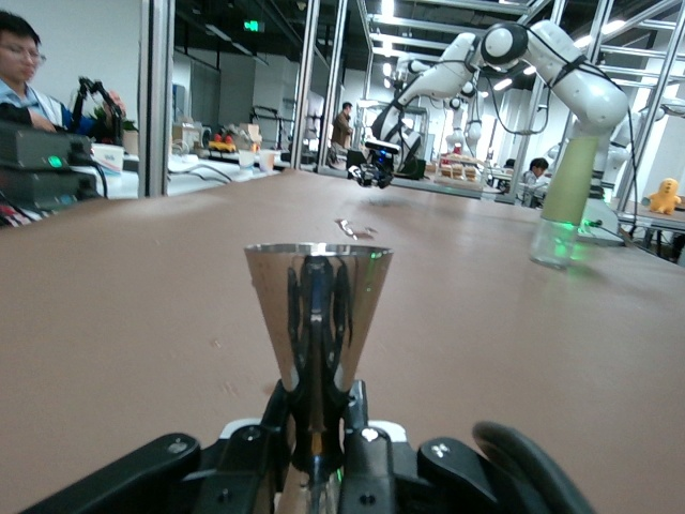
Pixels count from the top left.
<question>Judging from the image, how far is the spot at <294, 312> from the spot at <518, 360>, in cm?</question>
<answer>32.7 cm</answer>
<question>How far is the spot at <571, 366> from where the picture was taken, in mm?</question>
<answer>378 mm</answer>
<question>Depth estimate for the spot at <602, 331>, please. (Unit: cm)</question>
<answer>47.9 cm</answer>
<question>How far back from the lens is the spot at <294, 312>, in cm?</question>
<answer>10.9 cm</answer>
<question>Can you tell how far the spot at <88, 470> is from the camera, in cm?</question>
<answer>19.7 cm</answer>
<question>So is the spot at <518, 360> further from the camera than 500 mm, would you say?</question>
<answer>nope</answer>
